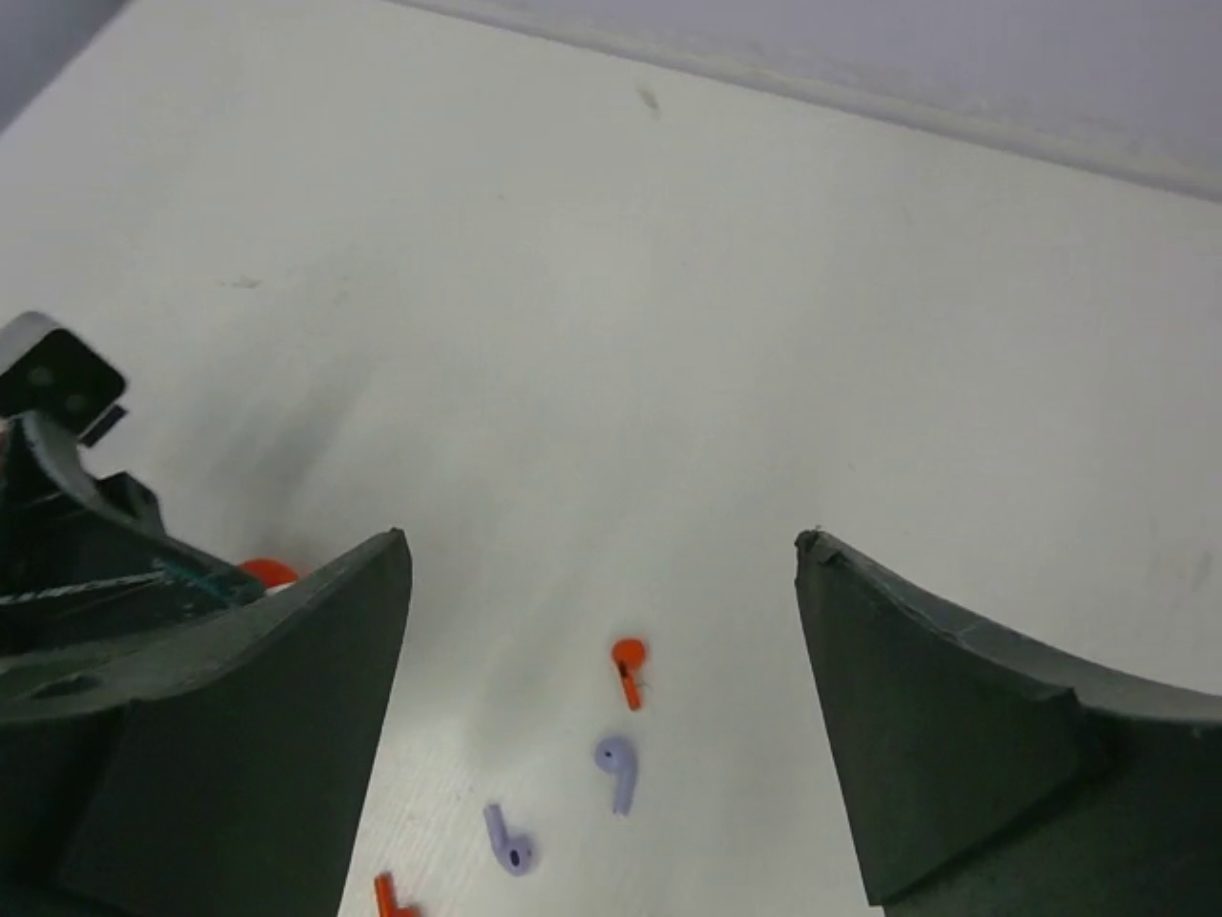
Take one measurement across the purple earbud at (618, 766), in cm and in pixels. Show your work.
Real size ≈ 3.0 cm
Edge pixels: (608, 737), (631, 802)
Size in pixels = √((631 - 608)² + (802 - 737)²) = 69 px
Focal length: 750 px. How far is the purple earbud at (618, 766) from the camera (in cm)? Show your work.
Depth = focal length × real size / size in pixels = 750 × 3.0 / 69 = 32.6 cm
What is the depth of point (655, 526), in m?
0.385
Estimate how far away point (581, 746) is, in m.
0.344
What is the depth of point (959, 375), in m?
0.406
